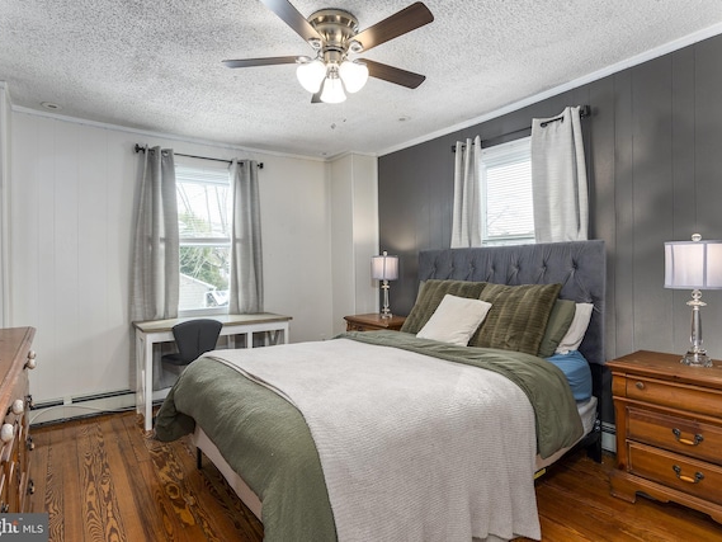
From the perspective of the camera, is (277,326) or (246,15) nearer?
(246,15)

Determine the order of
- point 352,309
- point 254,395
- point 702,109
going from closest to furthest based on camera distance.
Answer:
point 254,395
point 702,109
point 352,309

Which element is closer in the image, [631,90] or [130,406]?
[631,90]

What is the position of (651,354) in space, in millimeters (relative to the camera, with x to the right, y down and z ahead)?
(1686, 486, 2386)

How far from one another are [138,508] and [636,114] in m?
3.72

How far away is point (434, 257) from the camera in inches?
156

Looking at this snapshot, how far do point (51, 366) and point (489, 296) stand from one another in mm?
3645

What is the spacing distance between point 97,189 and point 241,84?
5.92 feet

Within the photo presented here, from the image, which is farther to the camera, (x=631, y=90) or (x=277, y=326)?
(x=277, y=326)

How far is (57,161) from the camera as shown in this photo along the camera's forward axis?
3584 mm

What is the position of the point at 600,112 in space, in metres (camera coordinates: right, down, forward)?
(1.63, -1.08, 2.81)

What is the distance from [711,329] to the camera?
2.31m

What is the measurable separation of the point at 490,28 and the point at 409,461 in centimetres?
224

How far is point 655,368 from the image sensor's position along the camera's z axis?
208 centimetres

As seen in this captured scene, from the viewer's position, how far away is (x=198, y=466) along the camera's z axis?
104 inches

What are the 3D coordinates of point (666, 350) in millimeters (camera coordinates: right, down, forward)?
(1851, 484, 2488)

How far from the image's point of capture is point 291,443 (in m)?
1.42

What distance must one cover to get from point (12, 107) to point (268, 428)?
11.6ft

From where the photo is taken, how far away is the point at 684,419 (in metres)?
1.99

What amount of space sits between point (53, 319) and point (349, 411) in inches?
127

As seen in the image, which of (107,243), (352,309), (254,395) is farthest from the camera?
(352,309)

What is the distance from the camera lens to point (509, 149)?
11.2 ft

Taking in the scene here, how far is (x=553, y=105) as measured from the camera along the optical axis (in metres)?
3.09
